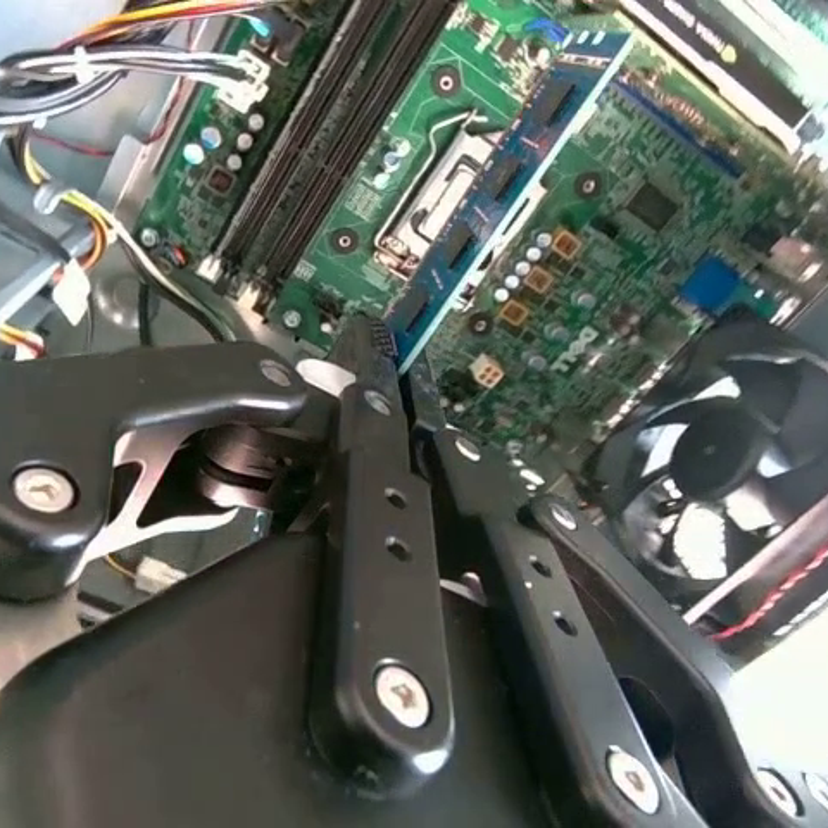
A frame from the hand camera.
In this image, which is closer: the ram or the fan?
the ram
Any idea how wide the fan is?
9.3 cm
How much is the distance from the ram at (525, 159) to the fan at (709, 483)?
14.9 cm
